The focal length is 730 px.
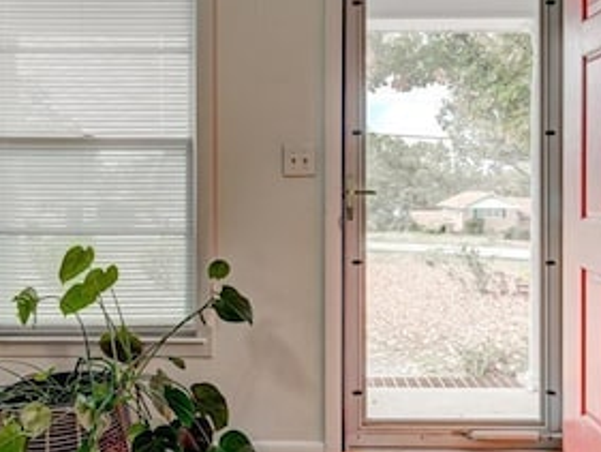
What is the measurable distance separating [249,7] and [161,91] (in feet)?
1.46

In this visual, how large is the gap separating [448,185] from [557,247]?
48 cm

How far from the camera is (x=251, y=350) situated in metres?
2.73

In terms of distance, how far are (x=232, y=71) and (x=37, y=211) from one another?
89 centimetres

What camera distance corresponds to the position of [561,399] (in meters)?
2.84

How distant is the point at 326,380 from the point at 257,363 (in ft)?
0.85

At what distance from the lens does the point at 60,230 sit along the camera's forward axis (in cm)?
272

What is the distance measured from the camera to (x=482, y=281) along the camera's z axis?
2.89m

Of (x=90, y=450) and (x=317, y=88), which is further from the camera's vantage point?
(x=317, y=88)

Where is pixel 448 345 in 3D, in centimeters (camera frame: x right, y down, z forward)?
(58, 47, 290)

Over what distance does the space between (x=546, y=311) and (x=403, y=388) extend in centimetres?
63

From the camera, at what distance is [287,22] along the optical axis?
105 inches

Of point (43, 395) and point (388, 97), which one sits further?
point (388, 97)

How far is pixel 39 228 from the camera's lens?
107 inches

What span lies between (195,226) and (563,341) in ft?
4.64

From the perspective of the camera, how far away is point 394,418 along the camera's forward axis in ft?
9.52

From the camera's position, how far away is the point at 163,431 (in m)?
2.34

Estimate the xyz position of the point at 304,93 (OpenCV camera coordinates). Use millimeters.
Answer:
(16, -488, 2676)

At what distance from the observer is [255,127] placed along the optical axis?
2684 mm

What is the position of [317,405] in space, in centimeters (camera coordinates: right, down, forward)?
(6, 66, 274)
